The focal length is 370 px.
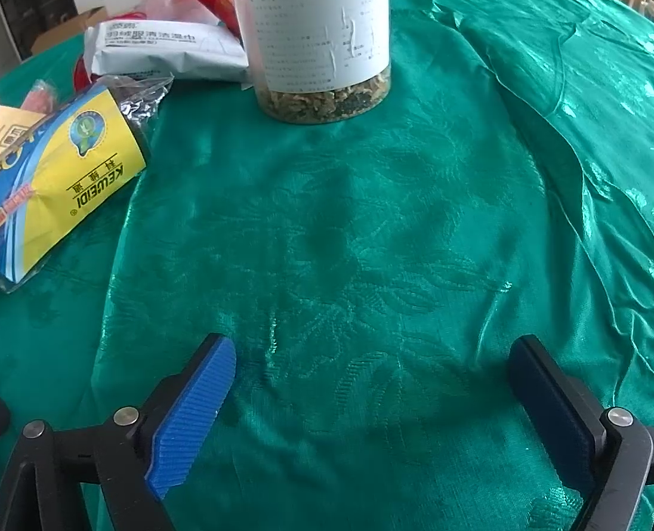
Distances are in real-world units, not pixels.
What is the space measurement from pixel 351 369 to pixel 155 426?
6.4 cm

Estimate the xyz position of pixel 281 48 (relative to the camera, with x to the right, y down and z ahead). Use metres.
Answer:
(-0.023, -0.098, 0.147)

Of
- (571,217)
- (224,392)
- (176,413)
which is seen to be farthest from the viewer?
(571,217)

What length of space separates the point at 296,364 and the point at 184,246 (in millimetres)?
72

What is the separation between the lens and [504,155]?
0.158 m

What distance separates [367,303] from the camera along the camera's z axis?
0.126 meters

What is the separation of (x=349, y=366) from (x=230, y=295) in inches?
2.03

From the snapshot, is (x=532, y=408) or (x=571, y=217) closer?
(x=532, y=408)

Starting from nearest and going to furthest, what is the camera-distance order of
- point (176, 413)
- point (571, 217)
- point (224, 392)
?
point (176, 413)
point (224, 392)
point (571, 217)

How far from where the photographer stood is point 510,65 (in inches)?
7.98

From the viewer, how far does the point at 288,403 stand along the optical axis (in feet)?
0.363

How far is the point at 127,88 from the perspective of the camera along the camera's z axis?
14.4cm

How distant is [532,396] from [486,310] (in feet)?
0.125

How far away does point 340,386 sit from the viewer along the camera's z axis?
0.112m

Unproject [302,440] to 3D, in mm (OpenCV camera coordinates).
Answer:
(-8, 53, 104)

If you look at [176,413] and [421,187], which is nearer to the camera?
[176,413]

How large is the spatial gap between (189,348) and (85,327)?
0.056 m

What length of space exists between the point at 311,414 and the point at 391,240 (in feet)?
0.231

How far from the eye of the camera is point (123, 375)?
12.1 cm

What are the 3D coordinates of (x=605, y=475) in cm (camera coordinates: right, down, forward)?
(5.1, 4.2, 4.7)

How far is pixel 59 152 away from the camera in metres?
0.125

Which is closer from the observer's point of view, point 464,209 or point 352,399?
point 352,399

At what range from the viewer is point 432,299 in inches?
4.87
